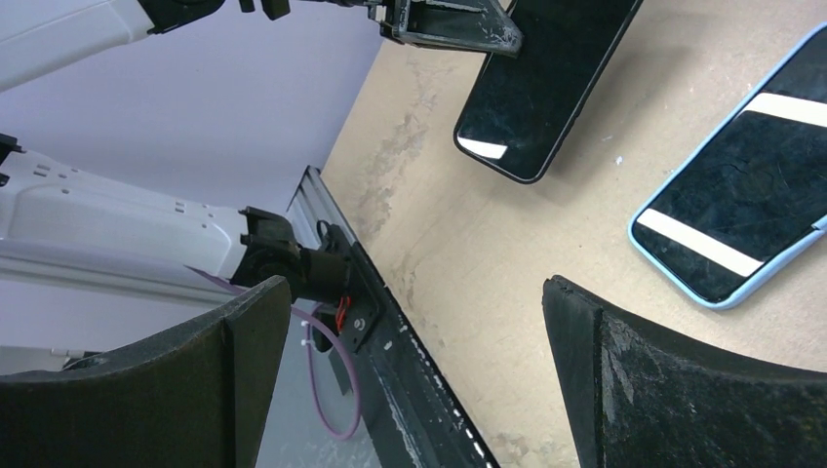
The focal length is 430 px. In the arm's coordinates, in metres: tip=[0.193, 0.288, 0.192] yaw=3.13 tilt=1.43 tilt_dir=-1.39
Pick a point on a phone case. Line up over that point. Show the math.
Phone case: at (782, 258)
Where the gripper would land: (654, 346)
Error right in the image ~ 0.074 m
Error up in the image ~ 0.030 m
Image right, in the arm's axes = (cos(yaw), sin(yaw)) = (cos(3.13), sin(3.13)) = (-1.000, 0.012)
Image up, in the arm's axes = (-sin(yaw), cos(yaw)) = (-0.012, -1.000)
Move = error right * image right + error up * image up = 0.074 * (-1.000, 0.012) + 0.030 * (-0.012, -1.000) = (-0.074, -0.029) m
Goal = tip + move = (0.193, 0.288) + (-0.074, -0.029) = (0.119, 0.259) m
Distance to move = sqrt((-0.074)**2 + (-0.029)**2) = 0.079 m
Lined up already (within 0.02 m)? 0.079 >= 0.02, so no
